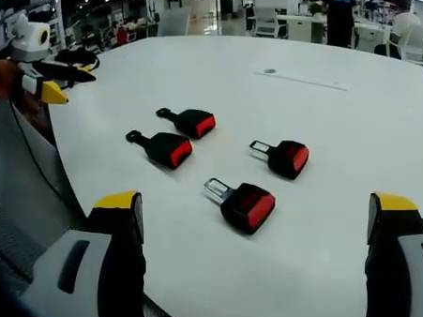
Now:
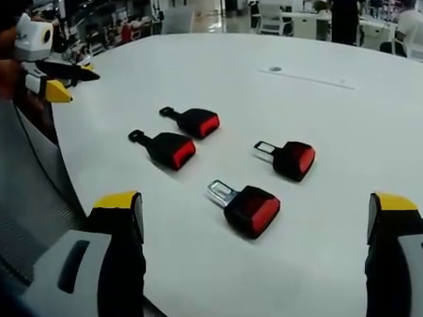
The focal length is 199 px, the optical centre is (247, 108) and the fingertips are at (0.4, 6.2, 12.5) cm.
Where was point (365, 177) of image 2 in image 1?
[359, 176]
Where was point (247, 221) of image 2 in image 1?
[243, 218]
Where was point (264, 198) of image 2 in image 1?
[260, 195]
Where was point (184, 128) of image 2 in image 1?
[181, 128]
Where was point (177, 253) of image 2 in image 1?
[176, 250]
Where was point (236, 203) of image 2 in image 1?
[233, 200]
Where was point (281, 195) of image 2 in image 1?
[276, 192]
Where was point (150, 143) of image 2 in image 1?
[147, 142]
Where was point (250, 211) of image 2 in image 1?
[247, 208]
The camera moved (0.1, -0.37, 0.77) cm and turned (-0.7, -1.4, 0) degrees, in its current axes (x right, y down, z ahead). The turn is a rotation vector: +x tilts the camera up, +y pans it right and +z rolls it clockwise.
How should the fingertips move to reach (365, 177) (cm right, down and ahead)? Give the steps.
Match in image 1: (359, 176)
Lens distortion: too large to triangulate
Depth by eye ~ 24.6 cm
Right of the camera ~ 17.7 cm
Down from the camera ~ 10.4 cm
Offset = (right, down, depth) - fingertips = (17.7, 10.4, 24.6) - (0.4, 6.2, 12.5) = (17.3, 4.2, 12.1) cm
Is that point where the fingertips would close? no
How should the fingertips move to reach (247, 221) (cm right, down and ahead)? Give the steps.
Match in image 1: (243, 218)
Lens distortion: too large to triangulate
Depth by eye ~ 18.0 cm
Right of the camera ~ 0.0 cm
Down from the camera ~ 11.6 cm
Offset = (right, down, depth) - fingertips = (0.0, 11.6, 18.0) - (0.4, 6.2, 12.5) = (-0.4, 5.4, 5.5) cm
Is that point where the fingertips would close? no
